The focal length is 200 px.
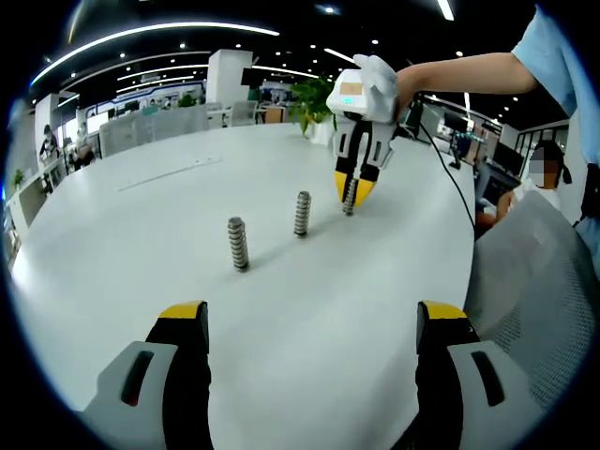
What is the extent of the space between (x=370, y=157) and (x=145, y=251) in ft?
1.031

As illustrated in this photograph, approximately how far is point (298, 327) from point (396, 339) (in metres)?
0.086

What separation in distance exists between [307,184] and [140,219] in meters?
0.311

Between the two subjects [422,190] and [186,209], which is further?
[422,190]

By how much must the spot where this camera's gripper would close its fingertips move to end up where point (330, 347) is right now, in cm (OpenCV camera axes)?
(1.4, 4.2, 1.6)

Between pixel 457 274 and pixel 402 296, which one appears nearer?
pixel 402 296

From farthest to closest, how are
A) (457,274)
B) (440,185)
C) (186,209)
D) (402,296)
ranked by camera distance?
(440,185) > (186,209) > (457,274) > (402,296)

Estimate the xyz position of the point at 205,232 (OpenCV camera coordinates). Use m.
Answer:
(-0.131, 0.017, 0.232)

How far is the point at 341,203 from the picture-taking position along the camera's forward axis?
32.9cm

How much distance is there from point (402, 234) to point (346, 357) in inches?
7.92

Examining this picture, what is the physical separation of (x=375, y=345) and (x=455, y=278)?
0.153 metres

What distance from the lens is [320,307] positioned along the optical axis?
164mm

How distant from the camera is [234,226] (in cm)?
15.8

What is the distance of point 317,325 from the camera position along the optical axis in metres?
0.148

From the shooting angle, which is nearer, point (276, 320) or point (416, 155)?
point (276, 320)

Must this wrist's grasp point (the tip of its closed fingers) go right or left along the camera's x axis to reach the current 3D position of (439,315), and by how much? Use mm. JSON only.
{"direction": "right", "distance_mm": 66}

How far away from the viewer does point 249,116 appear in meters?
2.843

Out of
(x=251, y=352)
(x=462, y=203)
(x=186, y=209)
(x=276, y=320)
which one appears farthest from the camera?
(x=462, y=203)

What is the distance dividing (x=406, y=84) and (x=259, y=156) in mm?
414

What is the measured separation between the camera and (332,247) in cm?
23.5

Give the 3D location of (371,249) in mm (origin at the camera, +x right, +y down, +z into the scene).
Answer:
(79, 38, 236)

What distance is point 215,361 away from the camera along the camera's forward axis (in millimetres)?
108

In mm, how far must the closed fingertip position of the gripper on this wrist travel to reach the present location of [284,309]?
53

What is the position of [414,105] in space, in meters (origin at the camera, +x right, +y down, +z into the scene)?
(1.015, -1.076, 1.456)

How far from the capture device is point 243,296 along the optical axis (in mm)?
163

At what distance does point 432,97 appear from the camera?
4.372 meters

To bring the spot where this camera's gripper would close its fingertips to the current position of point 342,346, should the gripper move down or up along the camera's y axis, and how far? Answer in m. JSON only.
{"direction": "down", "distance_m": 0.042}
